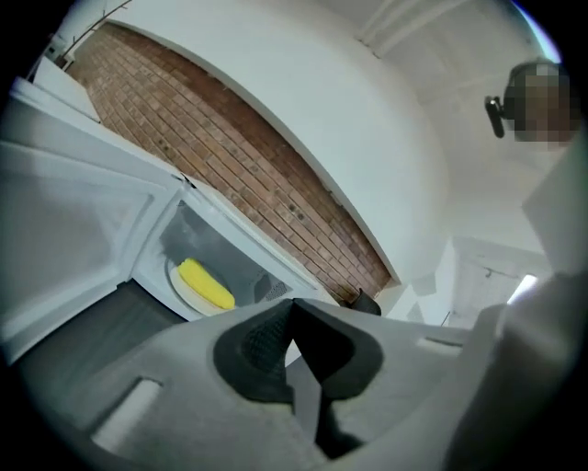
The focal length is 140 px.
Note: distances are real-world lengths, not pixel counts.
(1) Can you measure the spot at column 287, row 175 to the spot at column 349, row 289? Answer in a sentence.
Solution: In the real scene, the spot at column 287, row 175 and the spot at column 349, row 289 are separated by 0.934 metres, point to point.
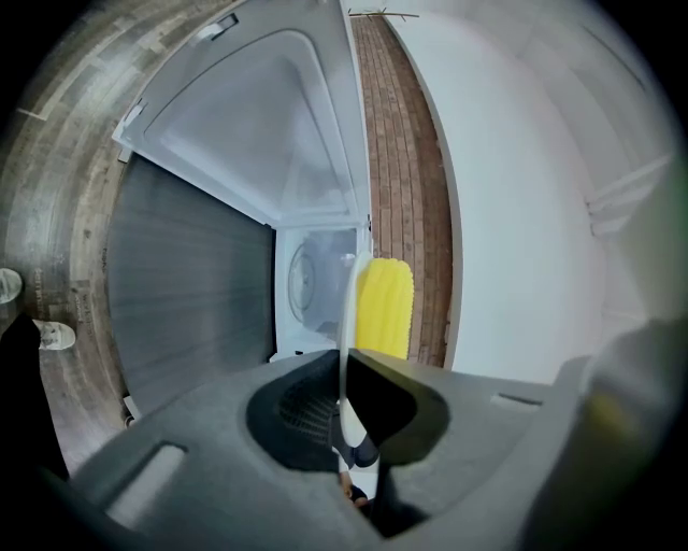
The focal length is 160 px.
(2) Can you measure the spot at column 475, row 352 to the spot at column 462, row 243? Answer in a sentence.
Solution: In the real scene, the spot at column 475, row 352 and the spot at column 462, row 243 are separated by 0.535 metres, point to point.
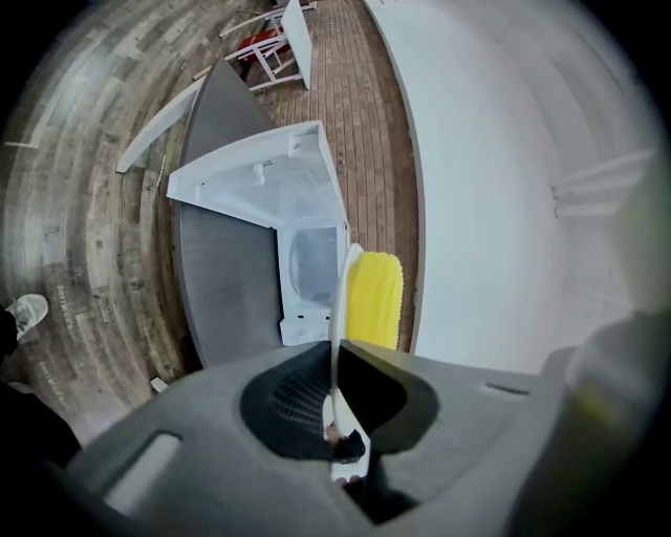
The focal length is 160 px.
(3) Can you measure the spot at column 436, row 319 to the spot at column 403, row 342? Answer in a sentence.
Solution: In the real scene, the spot at column 436, row 319 and the spot at column 403, row 342 are separated by 0.317 metres, point to point.
